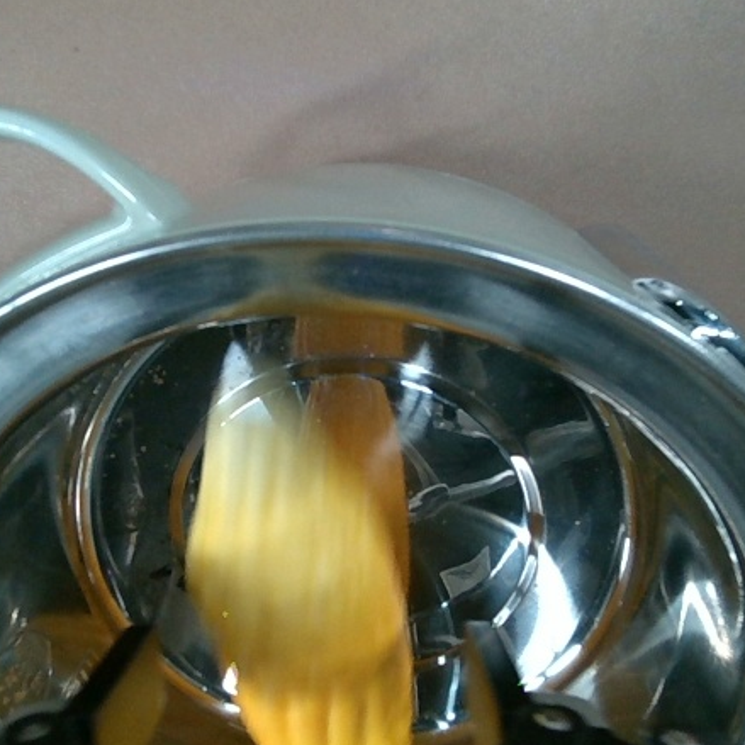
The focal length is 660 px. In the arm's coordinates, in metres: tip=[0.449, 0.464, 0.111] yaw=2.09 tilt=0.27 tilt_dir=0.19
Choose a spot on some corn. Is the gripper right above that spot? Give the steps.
Corn: pixel (304, 571)
Where the gripper would land: (315, 642)
Offset right in the picture ≈ -0.001 m
Offset up in the picture ≈ 0.024 m
Picture right, in the arm's axes = (cos(yaw), sin(yaw)) = (cos(2.09), sin(2.09)) = (-0.496, 0.868)
Picture up, in the arm's axes = (-sin(yaw), cos(yaw)) = (-0.868, -0.496)
Move = offset right × picture right + offset up × picture up = -0.001 × (-0.496, 0.868) + 0.024 × (-0.868, -0.496) = (-0.020, -0.013) m
New position = tip + move = (0.449, 0.464) + (-0.020, -0.013) = (0.429, 0.451) m
Distance to move = √((-0.020)² + (-0.013)²) = 0.024 m
Lined up (within 0.02 m)? 0.024 ≥ 0.02, so no
